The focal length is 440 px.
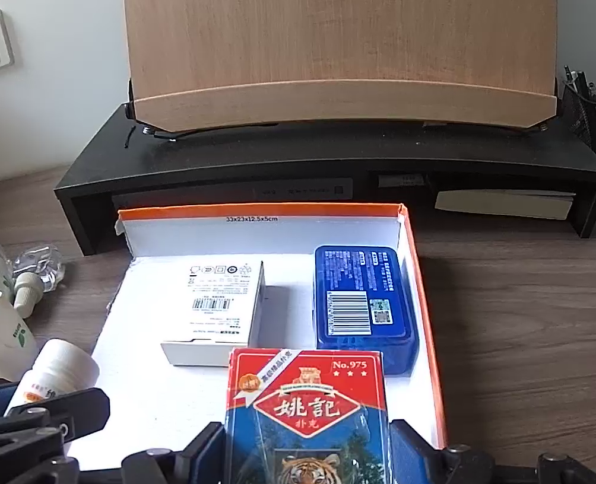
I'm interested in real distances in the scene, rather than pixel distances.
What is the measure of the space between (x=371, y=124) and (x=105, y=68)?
0.340m

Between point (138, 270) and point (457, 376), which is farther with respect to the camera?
point (138, 270)

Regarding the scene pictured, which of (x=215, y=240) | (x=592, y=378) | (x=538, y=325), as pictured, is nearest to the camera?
(x=592, y=378)

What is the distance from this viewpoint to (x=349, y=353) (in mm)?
153

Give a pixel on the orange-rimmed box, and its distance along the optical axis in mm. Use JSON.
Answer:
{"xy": [415, 288], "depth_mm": 267}

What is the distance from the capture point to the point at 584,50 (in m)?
0.455

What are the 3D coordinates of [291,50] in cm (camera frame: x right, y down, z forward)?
(-0.6, -16.8, 36.1)

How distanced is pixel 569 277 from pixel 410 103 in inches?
8.00

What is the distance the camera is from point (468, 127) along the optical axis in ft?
1.233

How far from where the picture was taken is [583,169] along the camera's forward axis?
0.332m

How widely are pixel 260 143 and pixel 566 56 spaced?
421 millimetres

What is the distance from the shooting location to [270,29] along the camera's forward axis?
35.4cm

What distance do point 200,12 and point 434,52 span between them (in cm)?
20.4

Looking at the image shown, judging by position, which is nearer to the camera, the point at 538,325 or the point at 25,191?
the point at 538,325

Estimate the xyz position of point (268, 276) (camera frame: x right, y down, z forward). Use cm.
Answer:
(-2.3, 2.6, 34.3)

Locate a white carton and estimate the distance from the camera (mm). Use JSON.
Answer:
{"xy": [216, 309], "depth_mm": 284}

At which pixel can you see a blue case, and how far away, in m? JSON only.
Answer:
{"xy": [364, 299], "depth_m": 0.275}

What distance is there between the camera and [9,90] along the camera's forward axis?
0.490 m

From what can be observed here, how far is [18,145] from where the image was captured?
541 mm

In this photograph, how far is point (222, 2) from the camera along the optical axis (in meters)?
0.343
